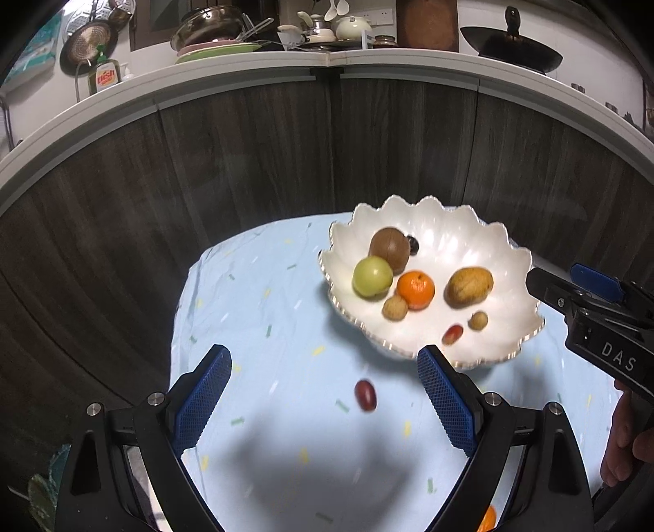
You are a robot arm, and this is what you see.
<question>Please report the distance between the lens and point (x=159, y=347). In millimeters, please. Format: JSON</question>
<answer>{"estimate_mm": 479}</answer>
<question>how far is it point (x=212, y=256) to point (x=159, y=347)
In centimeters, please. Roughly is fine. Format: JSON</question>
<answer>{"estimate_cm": 29}</answer>
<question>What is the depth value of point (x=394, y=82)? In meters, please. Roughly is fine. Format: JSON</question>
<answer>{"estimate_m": 0.42}</answer>
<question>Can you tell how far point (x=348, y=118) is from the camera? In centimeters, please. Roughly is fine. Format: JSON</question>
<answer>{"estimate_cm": 55}</answer>
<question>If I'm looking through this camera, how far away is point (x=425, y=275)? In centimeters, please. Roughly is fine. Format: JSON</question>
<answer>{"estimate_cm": 28}</answer>
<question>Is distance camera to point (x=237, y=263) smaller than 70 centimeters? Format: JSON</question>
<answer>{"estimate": true}</answer>
